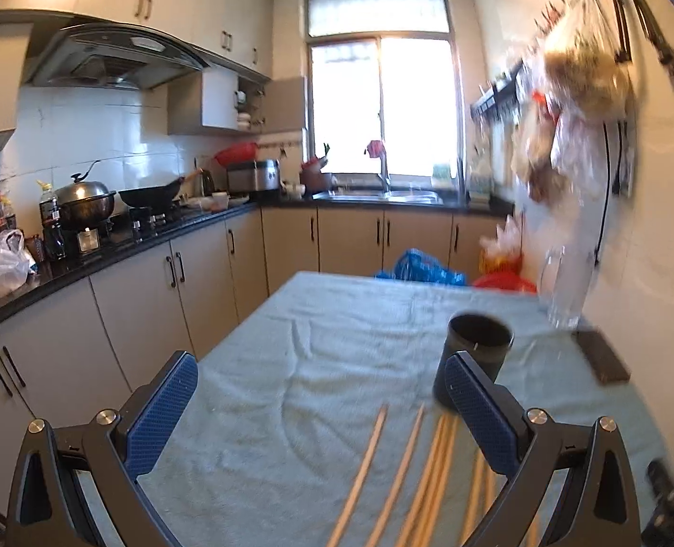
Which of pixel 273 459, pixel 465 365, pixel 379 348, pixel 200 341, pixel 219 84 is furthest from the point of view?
pixel 219 84

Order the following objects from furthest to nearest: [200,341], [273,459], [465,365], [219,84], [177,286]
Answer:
[219,84]
[200,341]
[177,286]
[273,459]
[465,365]

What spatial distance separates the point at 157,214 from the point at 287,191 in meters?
0.837

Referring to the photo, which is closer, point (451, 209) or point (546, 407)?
point (546, 407)

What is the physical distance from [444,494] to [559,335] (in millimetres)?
411

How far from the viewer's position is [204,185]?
170.3cm

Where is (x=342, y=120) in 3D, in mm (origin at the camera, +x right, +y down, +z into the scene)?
(54, -1161, 2016)

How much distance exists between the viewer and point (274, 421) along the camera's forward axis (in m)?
0.302

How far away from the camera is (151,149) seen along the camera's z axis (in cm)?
136.0

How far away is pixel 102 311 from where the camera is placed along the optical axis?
71.0 centimetres

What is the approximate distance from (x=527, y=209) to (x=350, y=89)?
1.565 metres

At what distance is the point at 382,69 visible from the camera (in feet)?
5.834

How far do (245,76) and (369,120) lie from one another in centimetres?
97.4

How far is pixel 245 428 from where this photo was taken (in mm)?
286

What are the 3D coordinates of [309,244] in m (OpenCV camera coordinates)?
(-0.157, -0.171, 1.693)

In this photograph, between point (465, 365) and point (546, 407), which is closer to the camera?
point (465, 365)

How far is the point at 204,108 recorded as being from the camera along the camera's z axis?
4.425 feet

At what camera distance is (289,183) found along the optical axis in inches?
82.90

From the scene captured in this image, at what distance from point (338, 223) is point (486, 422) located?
156.7 cm

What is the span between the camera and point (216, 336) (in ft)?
4.487

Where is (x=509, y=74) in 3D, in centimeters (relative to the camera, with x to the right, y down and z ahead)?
(72.6, -80.9, 83.8)

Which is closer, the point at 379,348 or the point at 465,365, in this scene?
the point at 465,365

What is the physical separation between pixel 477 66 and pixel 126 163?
7.647ft
